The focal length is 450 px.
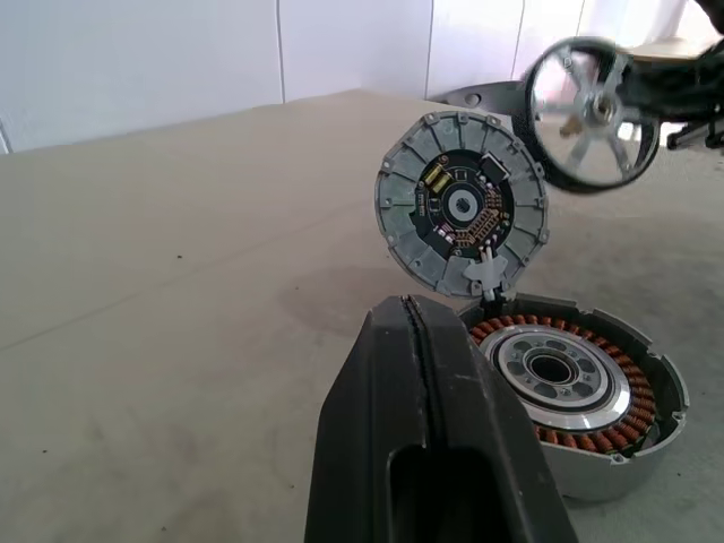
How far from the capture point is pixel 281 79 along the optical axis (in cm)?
68.4

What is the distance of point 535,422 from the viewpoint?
158mm

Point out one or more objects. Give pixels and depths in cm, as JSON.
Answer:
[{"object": "copper windings", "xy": [639, 405], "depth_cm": 16.4}]

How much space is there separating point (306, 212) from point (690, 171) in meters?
0.408

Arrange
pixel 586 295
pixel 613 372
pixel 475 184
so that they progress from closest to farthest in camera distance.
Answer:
pixel 613 372, pixel 475 184, pixel 586 295

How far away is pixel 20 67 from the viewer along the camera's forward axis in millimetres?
451

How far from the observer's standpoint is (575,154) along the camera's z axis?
23.0cm

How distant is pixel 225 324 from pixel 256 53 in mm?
541

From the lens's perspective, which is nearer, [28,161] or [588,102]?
[588,102]

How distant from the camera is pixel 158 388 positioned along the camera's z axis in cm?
19.5

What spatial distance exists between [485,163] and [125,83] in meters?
0.496

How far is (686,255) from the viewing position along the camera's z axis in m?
0.306

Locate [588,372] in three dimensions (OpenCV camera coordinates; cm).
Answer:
(9.1, 3.9, 17.8)

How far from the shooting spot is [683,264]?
0.295 metres

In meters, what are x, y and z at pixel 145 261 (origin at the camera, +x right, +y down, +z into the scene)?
(-0.142, -0.008, 0.288)

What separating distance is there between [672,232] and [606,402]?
0.780 ft

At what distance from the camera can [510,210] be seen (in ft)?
0.710

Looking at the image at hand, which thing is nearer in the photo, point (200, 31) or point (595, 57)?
point (595, 57)
